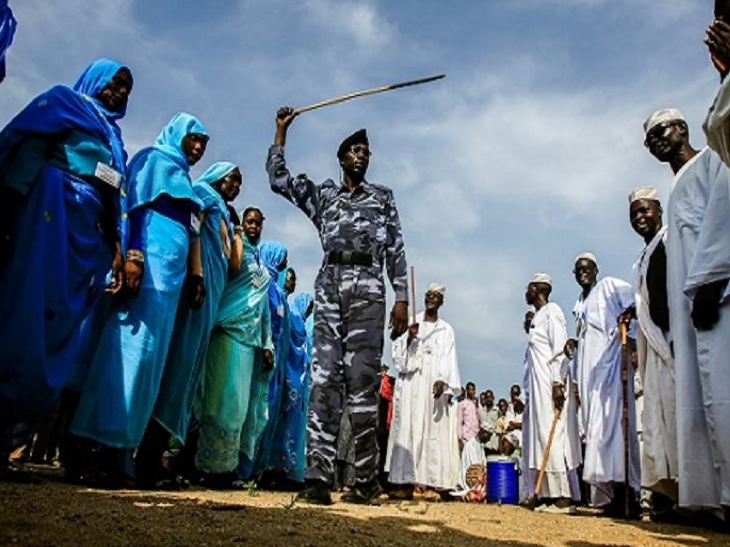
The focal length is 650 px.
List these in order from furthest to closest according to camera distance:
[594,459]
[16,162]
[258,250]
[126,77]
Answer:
[258,250] → [594,459] → [126,77] → [16,162]

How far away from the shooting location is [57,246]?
3.79 m

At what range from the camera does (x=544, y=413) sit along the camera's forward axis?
25.6 feet

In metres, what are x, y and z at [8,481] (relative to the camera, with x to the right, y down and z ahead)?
(-1.77, 1.03, 3.20)

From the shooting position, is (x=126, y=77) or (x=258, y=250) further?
(x=258, y=250)

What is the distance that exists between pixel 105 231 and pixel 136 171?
26.9 inches

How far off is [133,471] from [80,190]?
1834 millimetres

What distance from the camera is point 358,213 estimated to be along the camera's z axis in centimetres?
500

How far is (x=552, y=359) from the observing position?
26.2 ft

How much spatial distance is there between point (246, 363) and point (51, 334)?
2.18 m

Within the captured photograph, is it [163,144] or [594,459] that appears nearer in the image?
[163,144]

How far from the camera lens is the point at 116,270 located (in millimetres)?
4146

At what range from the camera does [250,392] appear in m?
6.04

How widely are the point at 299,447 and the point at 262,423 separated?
1.83m

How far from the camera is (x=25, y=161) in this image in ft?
12.4

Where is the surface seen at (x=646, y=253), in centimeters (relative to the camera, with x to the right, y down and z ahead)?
(222, -16, 518)

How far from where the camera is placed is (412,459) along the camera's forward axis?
27.8ft

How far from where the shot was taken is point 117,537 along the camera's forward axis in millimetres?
1948

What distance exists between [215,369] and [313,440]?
151 centimetres

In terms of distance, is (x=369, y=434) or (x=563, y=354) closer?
(x=369, y=434)

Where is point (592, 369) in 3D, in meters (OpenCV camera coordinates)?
(2.29, 0.97, 6.62)

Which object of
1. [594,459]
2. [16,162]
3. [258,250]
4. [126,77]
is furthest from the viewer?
[258,250]

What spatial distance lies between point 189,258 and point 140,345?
3.05ft
